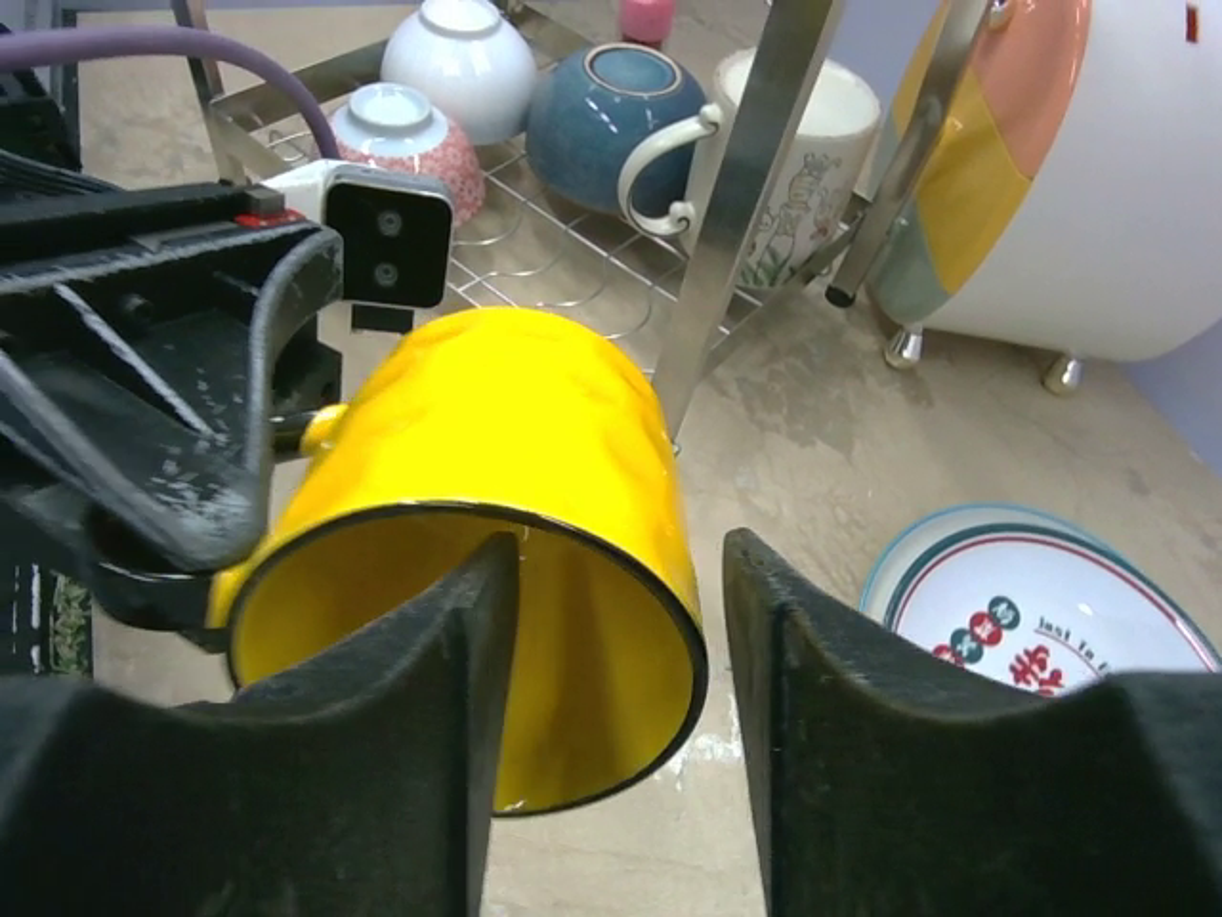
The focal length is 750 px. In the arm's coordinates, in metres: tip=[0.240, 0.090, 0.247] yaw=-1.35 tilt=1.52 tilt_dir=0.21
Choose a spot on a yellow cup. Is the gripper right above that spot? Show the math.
Yellow cup: pixel (506, 421)
Where the gripper would land: (618, 548)
Error right in the image ≈ -0.024 m
Error up in the image ≈ 0.012 m
Image right, in the arm's axes = (cos(yaw), sin(yaw)) = (cos(-1.35), sin(-1.35)) = (0.219, -0.976)
Image up, in the arm's axes = (-sin(yaw), cos(yaw)) = (0.976, 0.219)
Move = error right × image right + error up × image up = -0.024 × (0.219, -0.976) + 0.012 × (0.976, 0.219) = (0.006, 0.026) m
Goal = tip + move = (0.240, 0.090) + (0.006, 0.026) = (0.246, 0.116) m
Length of the move = √(0.006² + 0.026²) = 0.027 m
Lined up (within 0.02 m)? 0.027 ≥ 0.02, so no
